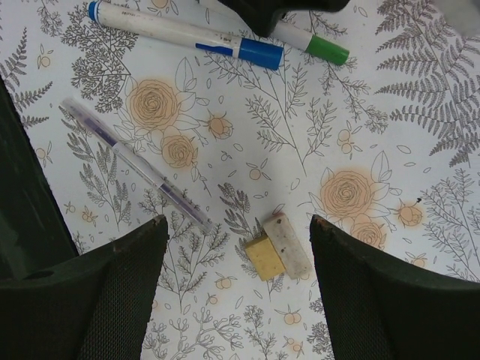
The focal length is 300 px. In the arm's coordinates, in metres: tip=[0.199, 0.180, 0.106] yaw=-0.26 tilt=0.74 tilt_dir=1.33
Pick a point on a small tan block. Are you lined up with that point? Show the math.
Small tan block: pixel (260, 251)
Spot straight below the gripper: (241, 190)
Offset right in the picture: about 0.016 m
Offset up in the picture: about -0.048 m
Picture right, in the arm's axes = (cos(yaw), sin(yaw)) = (cos(-0.26), sin(-0.26)) = (0.966, -0.257)
Picture up, in the arm's axes = (-sin(yaw), cos(yaw)) = (0.257, 0.966)
Move = offset right * picture right + offset up * picture up = 0.016 * (0.966, -0.257) + (-0.048) * (0.257, 0.966) = (0.003, -0.050) m
Goal = tip + move = (0.199, 0.180) + (0.003, -0.050) = (0.202, 0.130) m
Length of the move = sqrt(0.003^2 + (-0.050)^2) = 0.050 m
Lined up (within 0.02 m)? 0.050 >= 0.02, so no
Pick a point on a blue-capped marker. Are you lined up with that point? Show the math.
Blue-capped marker: pixel (265, 55)
Spot straight below the gripper: (241, 190)
Offset right in the picture: about 0.018 m
Offset up in the picture: about 0.101 m
Picture right, in the arm's axes = (cos(yaw), sin(yaw)) = (cos(-0.26), sin(-0.26)) = (0.966, -0.257)
Picture up, in the arm's axes = (-sin(yaw), cos(yaw)) = (0.257, 0.966)
Move = offset right * picture right + offset up * picture up = 0.018 * (0.966, -0.257) + 0.101 * (0.257, 0.966) = (0.043, 0.093) m
Goal = tip + move = (0.199, 0.180) + (0.043, 0.093) = (0.242, 0.273) m
Length of the move = sqrt(0.043^2 + 0.093^2) = 0.102 m
Lined up (within 0.02 m)? 0.102 >= 0.02, so no
